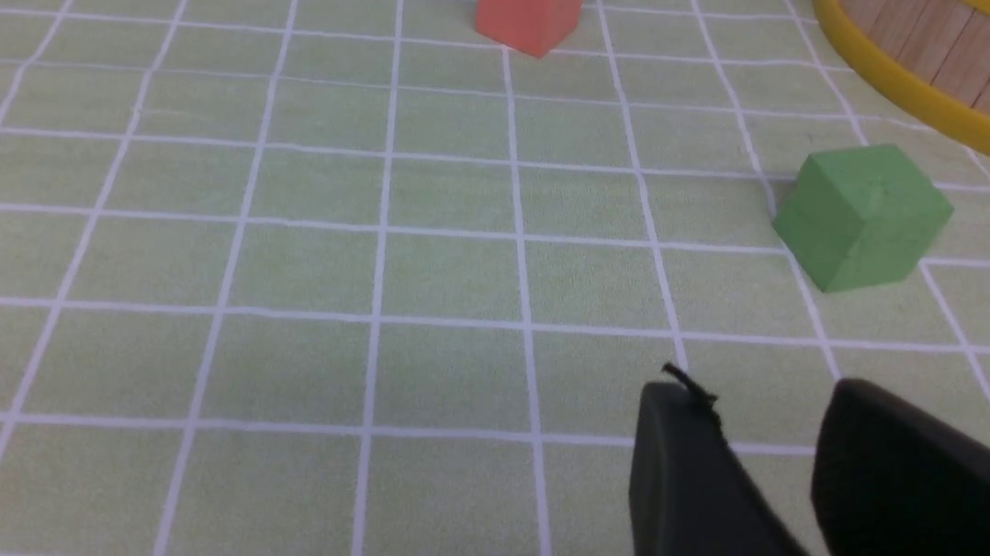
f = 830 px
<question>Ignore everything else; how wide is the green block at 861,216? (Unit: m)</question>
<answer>Roughly 0.050 meters</answer>
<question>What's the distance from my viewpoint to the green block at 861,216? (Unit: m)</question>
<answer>Roughly 0.261 meters</answer>
